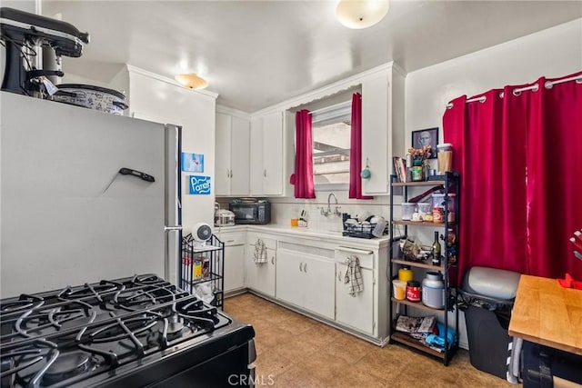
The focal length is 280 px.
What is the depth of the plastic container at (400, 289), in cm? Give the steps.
Edges: (399, 279), (399, 300)
True size ≈ 17.5 cm
Apparent size = 300 - 279 = 21 px
Distance = focal length × true size / apparent size = 280 × 17.5 / 21 = 233.3 cm
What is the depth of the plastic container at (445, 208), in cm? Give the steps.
Edges: (441, 193), (441, 222)
True size ≈ 23.7 cm
Apparent size = 222 - 193 = 29 px
Distance = focal length × true size / apparent size = 280 × 23.7 / 29 = 228.8 cm
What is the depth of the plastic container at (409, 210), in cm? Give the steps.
Edges: (408, 202), (408, 220)
True size ≈ 15.5 cm
Apparent size = 220 - 202 = 18 px
Distance = focal length × true size / apparent size = 280 × 15.5 / 18 = 241.1 cm
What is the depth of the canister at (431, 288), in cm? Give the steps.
Edges: (433, 271), (433, 308)
True size ≈ 29.3 cm
Apparent size = 308 - 271 = 37 px
Distance = focal length × true size / apparent size = 280 × 29.3 / 37 = 221.7 cm
